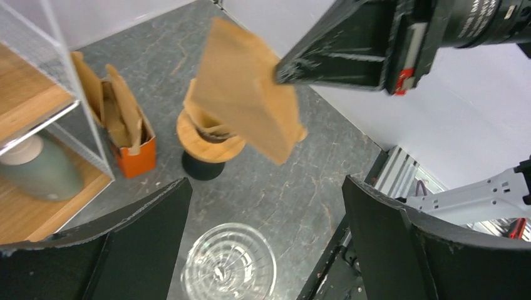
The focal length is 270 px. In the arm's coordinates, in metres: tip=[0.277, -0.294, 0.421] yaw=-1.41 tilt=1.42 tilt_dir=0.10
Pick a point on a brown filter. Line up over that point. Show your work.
Brown filter: pixel (251, 104)
Going straight down, the gripper lands at: (194, 269)
Offset right in the picture ≈ -0.004 m
Offset up in the picture ≈ 0.073 m
Picture right, in the arm's axes = (cos(yaw), sin(yaw)) = (cos(-1.41), sin(-1.41)) = (0.160, -0.987)
Picture up, in the arm's axes = (-sin(yaw), cos(yaw)) = (0.987, 0.160)
Move = offset right × picture right + offset up × picture up = -0.004 × (0.160, -0.987) + 0.073 × (0.987, 0.160) = (0.071, 0.016) m
Target = tip + move = (0.277, -0.294) + (0.071, 0.016) = (0.348, -0.278) m
Distance to move = √(0.071² + 0.016²) = 0.073 m
Already lined up (within 0.02 m)? 0.073 ≥ 0.02, so no
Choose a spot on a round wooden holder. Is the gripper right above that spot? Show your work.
Round wooden holder: pixel (205, 155)
Going straight down, the gripper lands at: (194, 269)
Offset right in the picture ≈ -0.016 m (measured in the arm's xy plane; from this camera angle, the point appears right of the landing spot)
Offset up in the picture ≈ 0.152 m
Picture right, in the arm's axes = (cos(yaw), sin(yaw)) = (cos(-1.41), sin(-1.41)) = (0.160, -0.987)
Picture up, in the arm's axes = (-sin(yaw), cos(yaw)) = (0.987, 0.160)
Move = offset right × picture right + offset up × picture up = -0.016 × (0.160, -0.987) + 0.152 × (0.987, 0.160) = (0.147, 0.040) m
Target = tip + move = (0.277, -0.294) + (0.147, 0.040) = (0.424, -0.254) m
Distance to move = √(0.147² + 0.040²) = 0.152 m
Lined up (within 0.02 m)? 0.152 ≥ 0.02, so no
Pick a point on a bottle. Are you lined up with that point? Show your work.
Bottle: pixel (37, 168)
Going straight down, the gripper lands at: (194, 269)
Offset right in the picture ≈ -0.226 m
Offset up in the picture ≈ 0.098 m
Picture right, in the arm's axes = (cos(yaw), sin(yaw)) = (cos(-1.41), sin(-1.41)) = (0.160, -0.987)
Picture up, in the arm's axes = (-sin(yaw), cos(yaw)) = (0.987, 0.160)
Move = offset right × picture right + offset up × picture up = -0.226 × (0.160, -0.987) + 0.098 × (0.987, 0.160) = (0.061, 0.239) m
Target = tip + move = (0.277, -0.294) + (0.061, 0.239) = (0.338, -0.055) m
Distance to move = √(0.061² + 0.239²) = 0.247 m
Lined up (within 0.02 m)? 0.247 ≥ 0.02, so no
